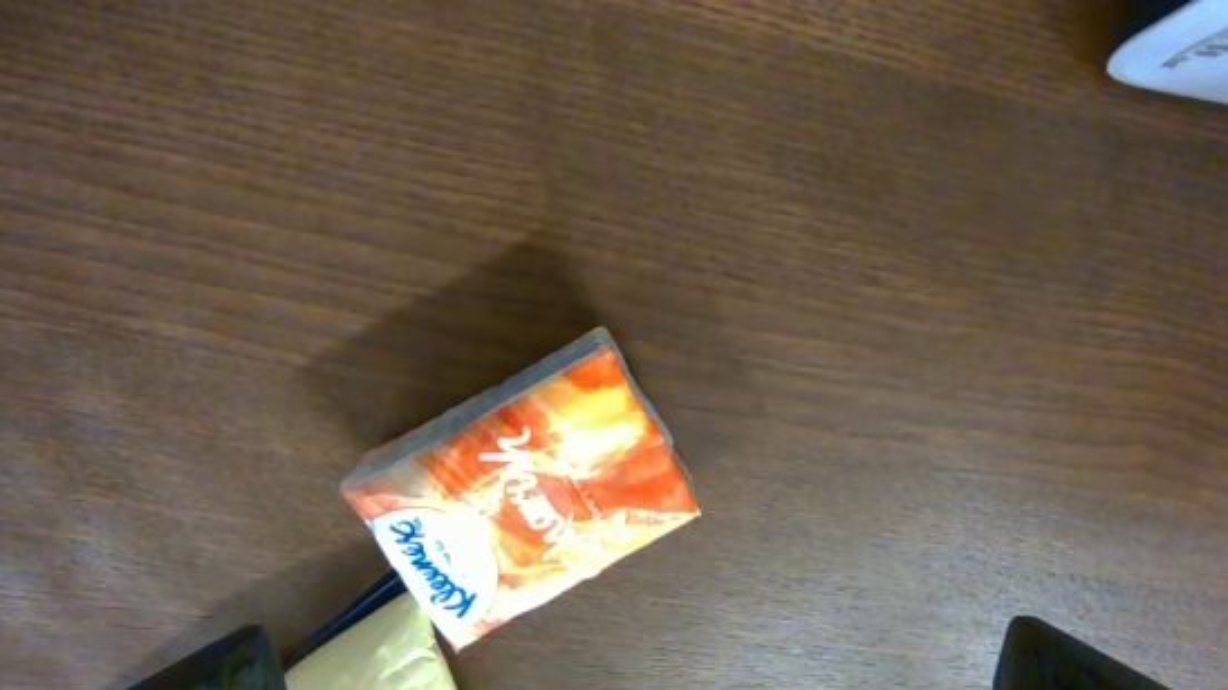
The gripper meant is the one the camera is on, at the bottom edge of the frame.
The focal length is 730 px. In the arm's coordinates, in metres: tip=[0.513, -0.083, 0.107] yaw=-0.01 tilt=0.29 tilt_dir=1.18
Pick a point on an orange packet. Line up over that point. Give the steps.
Orange packet: at (532, 489)
Going straight down, the gripper lands at: (602, 481)
Error right in the image ≈ -0.017 m
Error up in the image ≈ -0.002 m
Image right, in the arm's axes = (cos(yaw), sin(yaw)) = (cos(-0.01), sin(-0.01)) = (1.000, -0.010)
Image up, in the arm's axes = (-sin(yaw), cos(yaw)) = (0.010, 1.000)
Move = error right × image right + error up × image up = -0.017 × (1.000, -0.010) + (-0.002) × (0.010, 1.000) = (-0.017, -0.002) m
New position = tip + move = (0.513, -0.083) + (-0.017, -0.002) = (0.496, -0.085) m
Distance to move = √((-0.017)² + (-0.002)²) = 0.017 m
Lined up before the move (within 0.02 m)? 0.017 < 0.02, so yes
